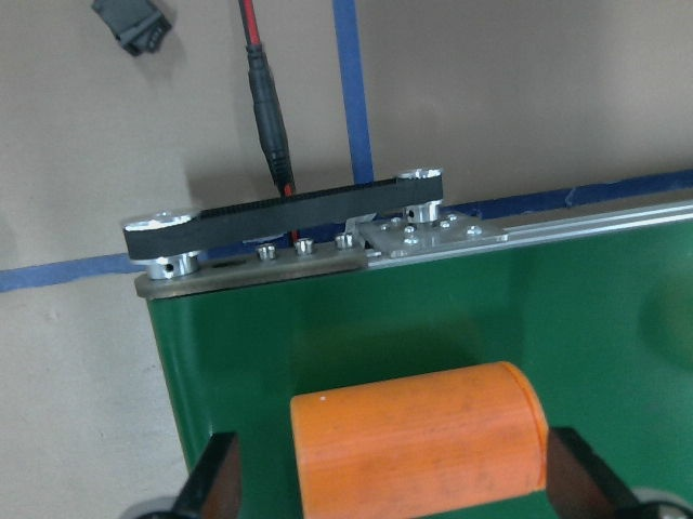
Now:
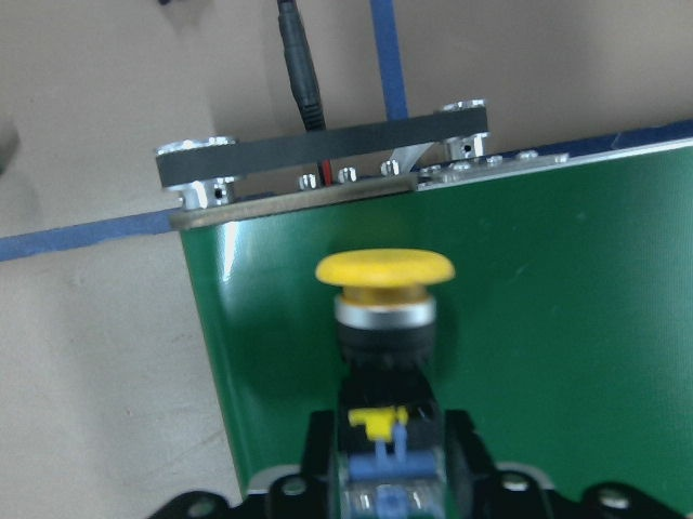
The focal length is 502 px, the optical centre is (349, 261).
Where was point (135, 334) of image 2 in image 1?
[109, 364]
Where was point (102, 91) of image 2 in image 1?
[76, 138]
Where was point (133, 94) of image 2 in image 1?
[107, 142]
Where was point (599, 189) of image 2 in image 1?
[537, 267]
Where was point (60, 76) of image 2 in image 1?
[35, 123]
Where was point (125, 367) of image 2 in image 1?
[98, 393]
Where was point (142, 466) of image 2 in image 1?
[115, 482]
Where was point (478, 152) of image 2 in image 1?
[432, 217]
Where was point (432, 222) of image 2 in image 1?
[381, 294]
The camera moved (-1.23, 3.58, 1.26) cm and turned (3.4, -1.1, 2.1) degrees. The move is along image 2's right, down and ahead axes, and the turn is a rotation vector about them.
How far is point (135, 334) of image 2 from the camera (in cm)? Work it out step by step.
In image 1: (109, 364)
Lens distortion: small
Without the rotation = (109, 364) rotated by (-3.4, 1.1, -2.1) degrees = (122, 403)
Shift in y = 403 − 334 = 69 px
Pixels from centre = 403 − 261 = 142 px
Depth = (focal length × move down − pixels from centre × move ahead) ÷ shift = (502 × 3.58 − 142 × 1.26) ÷ 69 = (1797.16 − 178.92) ÷ 69 = 1618.24 ÷ 69 = 23.5 cm
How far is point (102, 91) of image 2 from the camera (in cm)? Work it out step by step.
In image 1: (76, 138)
Lens distortion: small
Without the rotation = (76, 138) rotated by (-3.4, 1.1, -2.1) degrees = (88, 180)
Shift in y = 180 − 91 = 89 px
Pixels from centre = 180 − 261 = -81 px
Depth = (focal length × move down − pixels from centre × move ahead) ÷ shift = (502 × 3.58 − (-81) × 1.26) ÷ 89 = (1797.16 − (-102.06)) ÷ 89 = 1899.22 ÷ 89 = 21.3 cm
